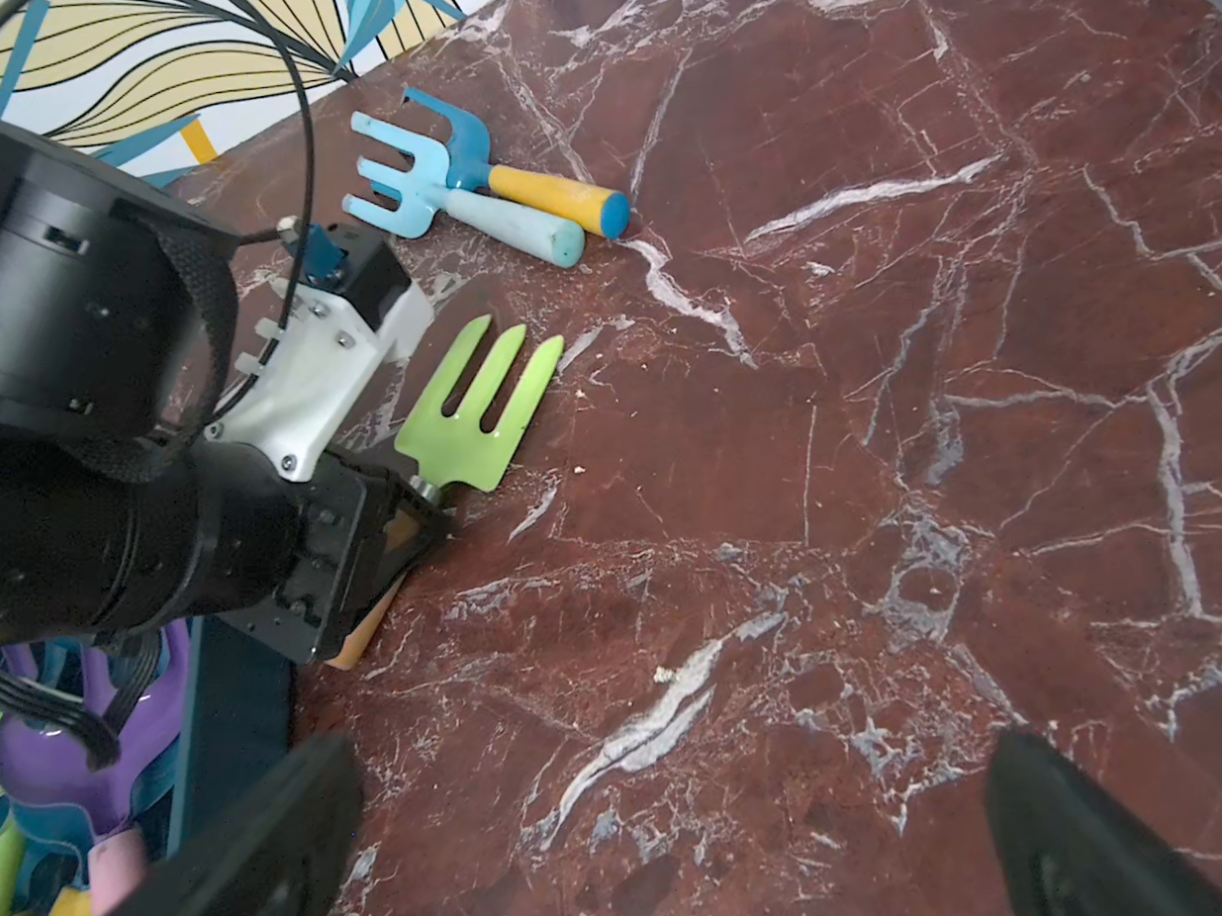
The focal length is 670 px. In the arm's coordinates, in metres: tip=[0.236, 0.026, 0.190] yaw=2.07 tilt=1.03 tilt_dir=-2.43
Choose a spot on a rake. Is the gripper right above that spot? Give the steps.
Rake: at (479, 410)
Spot straight below the gripper: (828, 794)
Offset right in the image ≈ -0.167 m
Offset up in the image ≈ 0.168 m
Image right, in the arm's axes = (cos(yaw), sin(yaw)) = (cos(2.07), sin(2.07)) = (-0.479, 0.878)
Image up, in the arm's axes = (-sin(yaw), cos(yaw)) = (-0.878, -0.479)
Move = offset right × image right + offset up × image up = -0.167 × (-0.479, 0.878) + 0.168 × (-0.878, -0.479) = (-0.068, -0.227) m
Goal = tip + move = (0.236, 0.026) + (-0.068, -0.227) = (0.168, -0.201) m
Length of the move = √((-0.068)² + (-0.227)²) = 0.237 m
Lined up (within 0.02 m)? 0.237 ≥ 0.02, so no
